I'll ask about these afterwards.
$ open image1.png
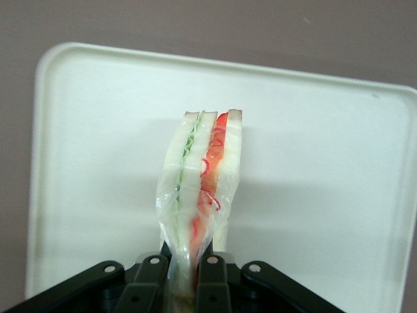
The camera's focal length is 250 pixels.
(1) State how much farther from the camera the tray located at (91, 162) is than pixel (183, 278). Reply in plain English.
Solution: Roughly 12.2 cm farther from the camera.
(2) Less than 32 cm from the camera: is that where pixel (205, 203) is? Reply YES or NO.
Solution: YES
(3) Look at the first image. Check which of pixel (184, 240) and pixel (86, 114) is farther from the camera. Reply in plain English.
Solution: Pixel (86, 114) is further away.
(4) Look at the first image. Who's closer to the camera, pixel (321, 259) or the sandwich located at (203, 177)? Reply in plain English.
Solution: The sandwich located at (203, 177), it seems.
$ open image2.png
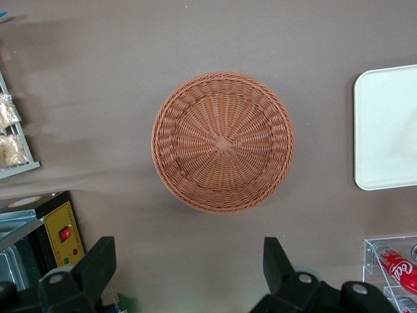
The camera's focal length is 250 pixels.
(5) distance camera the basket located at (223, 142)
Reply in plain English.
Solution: It's about 55.7 cm away.
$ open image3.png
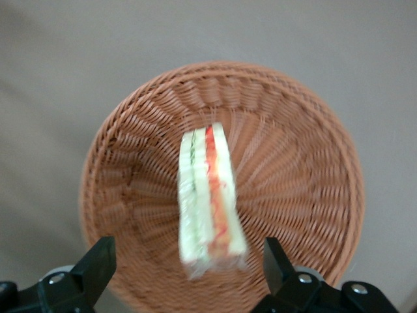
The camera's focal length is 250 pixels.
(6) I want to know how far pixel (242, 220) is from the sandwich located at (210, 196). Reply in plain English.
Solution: My estimate is 10.8 cm.
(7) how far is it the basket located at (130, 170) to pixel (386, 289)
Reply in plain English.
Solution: roughly 35.6 cm
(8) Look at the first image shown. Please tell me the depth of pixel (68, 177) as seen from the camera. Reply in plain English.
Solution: Roughly 23.9 cm from the viewpoint.
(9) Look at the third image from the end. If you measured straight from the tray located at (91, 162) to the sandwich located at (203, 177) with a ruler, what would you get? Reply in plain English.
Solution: I'd say 15.2 cm.
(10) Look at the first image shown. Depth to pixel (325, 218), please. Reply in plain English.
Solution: About 26.2 cm from the camera.
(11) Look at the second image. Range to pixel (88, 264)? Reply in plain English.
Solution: Roughly 11.6 cm from the viewpoint.
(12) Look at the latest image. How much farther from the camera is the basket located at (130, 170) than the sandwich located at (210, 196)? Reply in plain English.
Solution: 8.8 cm farther.
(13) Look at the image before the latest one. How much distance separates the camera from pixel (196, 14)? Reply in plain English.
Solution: Close to 51.9 cm.
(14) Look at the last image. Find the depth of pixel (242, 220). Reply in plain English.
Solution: Looks like 30.2 cm.
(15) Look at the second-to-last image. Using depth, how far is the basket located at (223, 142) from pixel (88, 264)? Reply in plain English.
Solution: Around 45.7 cm.
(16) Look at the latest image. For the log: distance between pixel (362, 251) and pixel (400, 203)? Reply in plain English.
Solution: Somewhere around 7.5 cm.
